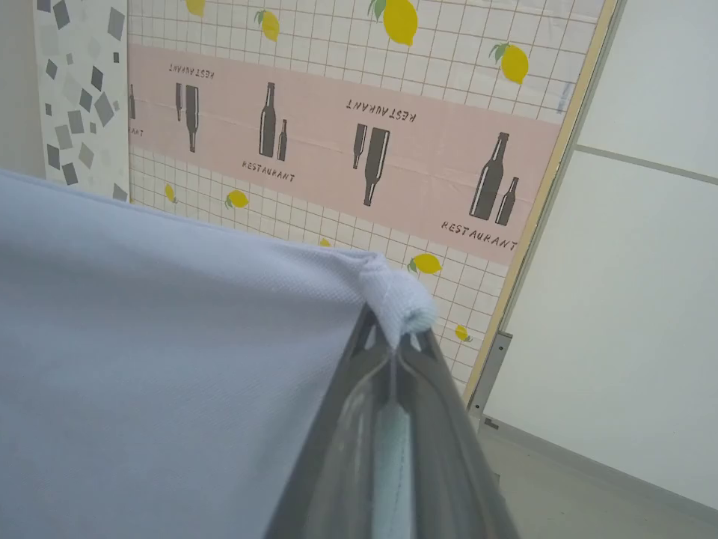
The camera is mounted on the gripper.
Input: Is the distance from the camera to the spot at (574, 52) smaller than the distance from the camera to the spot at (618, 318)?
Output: Yes
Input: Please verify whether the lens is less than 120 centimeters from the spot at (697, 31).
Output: Yes
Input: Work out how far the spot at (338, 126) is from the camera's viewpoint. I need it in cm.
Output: 85.9 centimeters
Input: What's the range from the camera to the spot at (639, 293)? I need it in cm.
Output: 81.2 centimeters
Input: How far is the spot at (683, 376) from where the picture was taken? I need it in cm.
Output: 81.7 centimeters
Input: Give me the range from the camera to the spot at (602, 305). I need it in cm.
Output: 85.5 centimeters
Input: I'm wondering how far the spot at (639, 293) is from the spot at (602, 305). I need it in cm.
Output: 8.2 centimeters
